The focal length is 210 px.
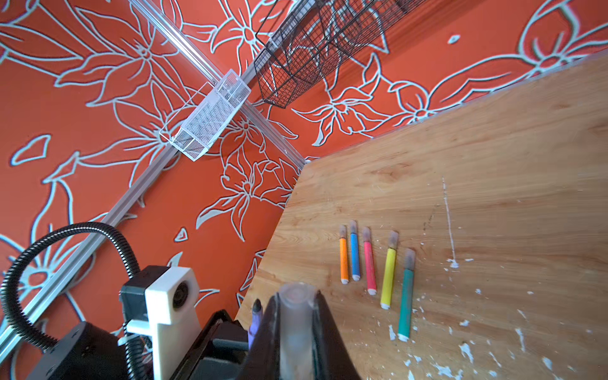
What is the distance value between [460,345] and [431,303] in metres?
0.05

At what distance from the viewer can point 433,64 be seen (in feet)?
1.61

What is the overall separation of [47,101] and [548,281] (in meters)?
0.97

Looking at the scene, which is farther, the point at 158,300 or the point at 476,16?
the point at 476,16

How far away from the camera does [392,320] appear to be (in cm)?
34.6

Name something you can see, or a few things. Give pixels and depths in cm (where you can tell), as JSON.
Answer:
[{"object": "clear cap", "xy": [295, 315]}, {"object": "pen caps", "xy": [392, 238], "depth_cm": 42.2}, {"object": "orange pen", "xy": [344, 260], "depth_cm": 46.8}]

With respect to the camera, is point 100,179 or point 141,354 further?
point 100,179

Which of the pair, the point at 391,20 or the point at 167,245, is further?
the point at 167,245

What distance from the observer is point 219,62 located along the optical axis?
73.1 centimetres

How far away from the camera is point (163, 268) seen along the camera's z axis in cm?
18.3

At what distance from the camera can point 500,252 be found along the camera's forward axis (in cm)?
29.9

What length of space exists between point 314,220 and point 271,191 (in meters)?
0.28

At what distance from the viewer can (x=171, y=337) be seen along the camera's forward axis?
0.574 ft

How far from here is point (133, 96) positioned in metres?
0.62

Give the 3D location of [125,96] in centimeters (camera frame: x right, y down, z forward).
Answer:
(-48.7, -23.2, 60.4)

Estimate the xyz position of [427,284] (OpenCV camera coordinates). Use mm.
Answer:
(209, 150, 339)

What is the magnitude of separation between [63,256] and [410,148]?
0.85m

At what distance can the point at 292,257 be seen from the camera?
622 mm
